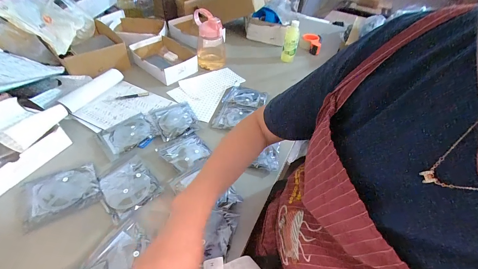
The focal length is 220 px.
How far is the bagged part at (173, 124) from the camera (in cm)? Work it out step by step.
Endpoints: (155, 127), (193, 110)
Real size ~ 13.1 cm
Apparent size = sqrt((193 - 155)**2 + (127 - 110)**2) = 42 px
Distance from the camera = focal length * real size / apparent size = 220 * 13.1 / 42 = 68.6 cm
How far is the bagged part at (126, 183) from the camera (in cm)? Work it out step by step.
Endpoints: (101, 203), (149, 168)
Real size ~ 14.1 cm
Apparent size = sqrt((149 - 101)**2 + (203 - 168)**2) = 59 px
Distance from the camera = focal length * real size / apparent size = 220 * 14.1 / 59 = 52.6 cm
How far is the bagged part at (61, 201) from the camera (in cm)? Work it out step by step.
Endpoints: (24, 215), (99, 186)
Real size ~ 18.6 cm
Apparent size = sqrt((99 - 24)**2 + (215 - 186)**2) = 80 px
Distance from the camera = focal length * real size / apparent size = 220 * 18.6 / 80 = 51.2 cm
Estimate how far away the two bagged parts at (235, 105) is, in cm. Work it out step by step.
Endpoints: (211, 127), (261, 92)
Real size ~ 20.8 cm
Apparent size = sqrt((261 - 211)**2 + (127 - 92)**2) = 61 px
Distance from the camera = focal length * real size / apparent size = 220 * 20.8 / 61 = 75.0 cm
